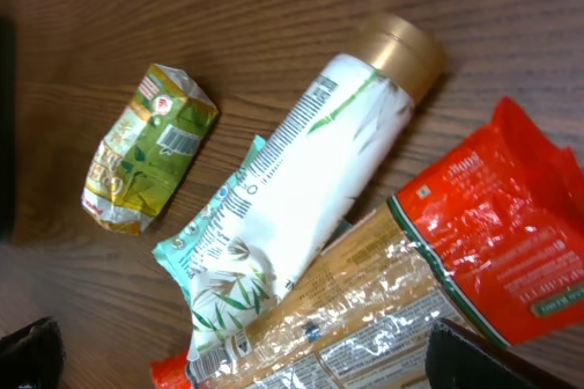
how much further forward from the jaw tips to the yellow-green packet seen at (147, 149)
Roughly 20.3 cm ahead of the tips.
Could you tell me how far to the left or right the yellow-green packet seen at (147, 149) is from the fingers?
That's 7.4 cm to the left.
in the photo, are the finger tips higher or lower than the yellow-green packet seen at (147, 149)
In the photo, the finger tips appear lower than the yellow-green packet seen at (147, 149).
